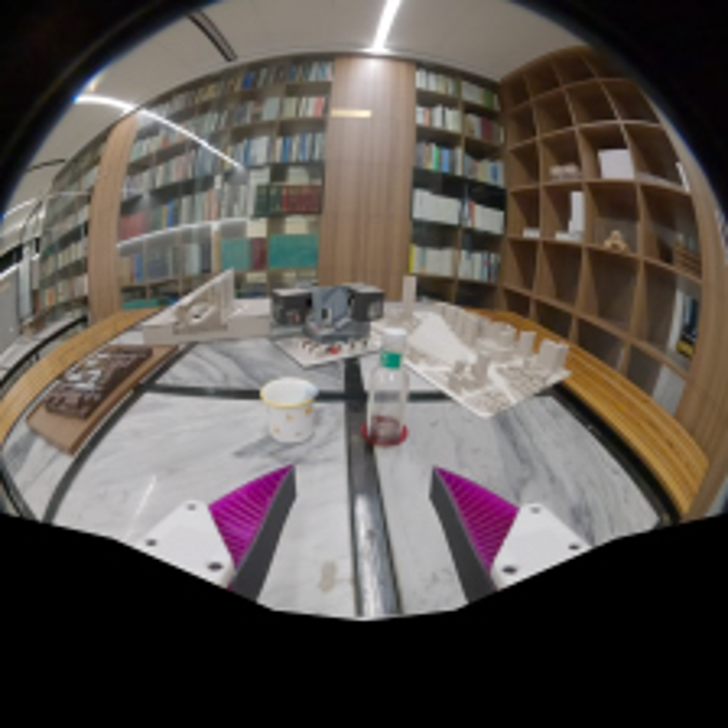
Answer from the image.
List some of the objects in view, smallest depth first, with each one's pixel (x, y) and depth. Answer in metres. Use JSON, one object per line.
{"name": "clear plastic bottle", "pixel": [388, 385], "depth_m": 0.454}
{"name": "white cup", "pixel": [287, 401], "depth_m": 0.503}
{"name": "white architectural model", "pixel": [485, 365], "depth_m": 0.705}
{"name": "white architectural model", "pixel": [209, 313], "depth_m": 0.939}
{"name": "white box", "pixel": [576, 222], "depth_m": 1.327}
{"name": "wooden bookshelf", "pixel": [459, 151], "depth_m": 1.911}
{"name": "book", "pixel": [261, 206], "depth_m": 2.030}
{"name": "book", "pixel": [258, 245], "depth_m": 2.193}
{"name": "book", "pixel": [235, 255], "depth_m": 2.204}
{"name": "book", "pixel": [287, 251], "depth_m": 2.235}

